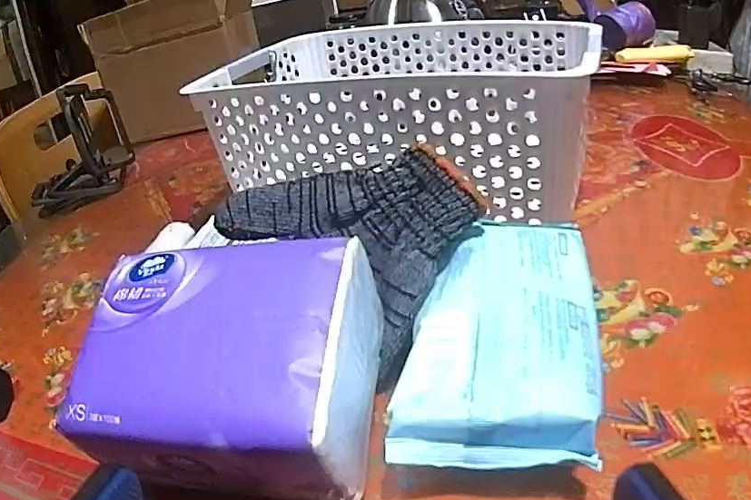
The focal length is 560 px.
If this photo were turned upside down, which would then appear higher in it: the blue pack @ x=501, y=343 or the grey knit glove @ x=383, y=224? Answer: the blue pack
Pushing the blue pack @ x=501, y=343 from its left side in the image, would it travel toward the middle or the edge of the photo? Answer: the edge
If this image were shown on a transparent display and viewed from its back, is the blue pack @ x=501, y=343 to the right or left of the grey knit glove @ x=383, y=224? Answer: left
